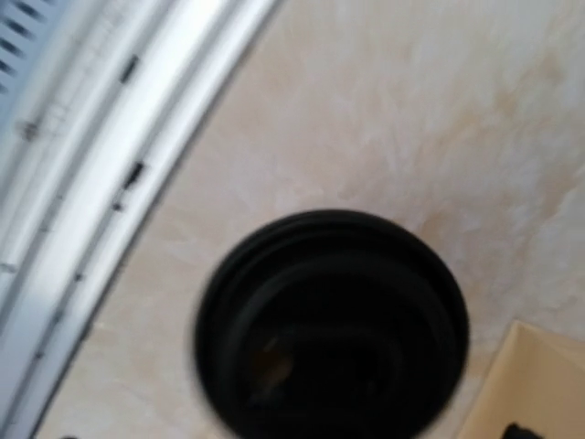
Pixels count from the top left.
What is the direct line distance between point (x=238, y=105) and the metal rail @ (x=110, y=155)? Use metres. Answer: Approximately 0.072 m
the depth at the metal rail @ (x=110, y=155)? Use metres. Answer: Approximately 0.234 m
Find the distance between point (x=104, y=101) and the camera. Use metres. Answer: Approximately 0.227 m
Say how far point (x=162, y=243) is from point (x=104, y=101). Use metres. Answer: Approximately 0.080 m
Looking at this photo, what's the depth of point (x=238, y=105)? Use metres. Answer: Approximately 0.232 m
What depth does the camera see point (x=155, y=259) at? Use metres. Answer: Approximately 0.245 m
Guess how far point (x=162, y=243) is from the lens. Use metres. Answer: Approximately 0.243 m
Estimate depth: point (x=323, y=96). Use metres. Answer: Approximately 0.232 m
